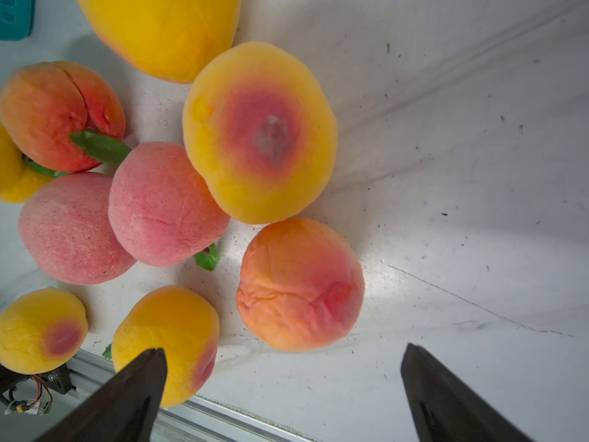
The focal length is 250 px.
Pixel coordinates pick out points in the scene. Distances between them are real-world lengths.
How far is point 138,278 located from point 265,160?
0.219 meters

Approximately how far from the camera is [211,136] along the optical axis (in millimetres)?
96

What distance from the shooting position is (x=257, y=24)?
0.486 ft

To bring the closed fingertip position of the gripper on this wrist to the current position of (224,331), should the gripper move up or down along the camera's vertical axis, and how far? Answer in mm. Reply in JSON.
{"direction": "down", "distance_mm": 42}

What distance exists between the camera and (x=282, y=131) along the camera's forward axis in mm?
93

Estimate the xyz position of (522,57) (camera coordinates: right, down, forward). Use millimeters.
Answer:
(104, -70, 119)

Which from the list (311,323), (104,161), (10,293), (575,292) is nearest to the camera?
(311,323)

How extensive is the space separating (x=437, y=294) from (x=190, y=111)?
0.542 feet

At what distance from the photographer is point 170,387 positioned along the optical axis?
161 millimetres

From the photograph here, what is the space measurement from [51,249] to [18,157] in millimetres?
84

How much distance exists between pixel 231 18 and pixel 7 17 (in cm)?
20.5

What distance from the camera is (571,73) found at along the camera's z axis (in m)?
0.115

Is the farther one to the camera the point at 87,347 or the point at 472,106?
the point at 87,347

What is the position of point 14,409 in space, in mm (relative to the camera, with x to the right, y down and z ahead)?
(-431, 270, 358)

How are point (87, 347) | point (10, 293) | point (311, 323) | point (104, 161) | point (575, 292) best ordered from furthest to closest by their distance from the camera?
point (10, 293) > point (87, 347) > point (104, 161) > point (575, 292) > point (311, 323)

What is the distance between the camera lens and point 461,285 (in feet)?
0.496

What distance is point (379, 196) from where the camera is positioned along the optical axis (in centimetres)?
15.2

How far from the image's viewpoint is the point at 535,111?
0.122 m

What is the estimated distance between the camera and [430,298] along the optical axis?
0.520 ft

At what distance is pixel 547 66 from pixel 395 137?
2.59 inches

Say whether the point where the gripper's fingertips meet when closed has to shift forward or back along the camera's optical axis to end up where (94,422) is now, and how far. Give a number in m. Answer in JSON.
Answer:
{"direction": "back", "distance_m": 0.034}

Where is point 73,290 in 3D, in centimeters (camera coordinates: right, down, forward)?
(-26.6, 7.7, 28.3)

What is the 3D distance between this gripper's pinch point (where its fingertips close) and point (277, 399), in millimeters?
160

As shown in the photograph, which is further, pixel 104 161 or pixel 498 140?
pixel 104 161

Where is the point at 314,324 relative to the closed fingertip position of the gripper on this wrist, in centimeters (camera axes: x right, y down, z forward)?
(1.3, -0.8, 1.4)

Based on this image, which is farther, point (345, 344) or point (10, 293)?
point (10, 293)

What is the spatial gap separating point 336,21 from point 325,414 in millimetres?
263
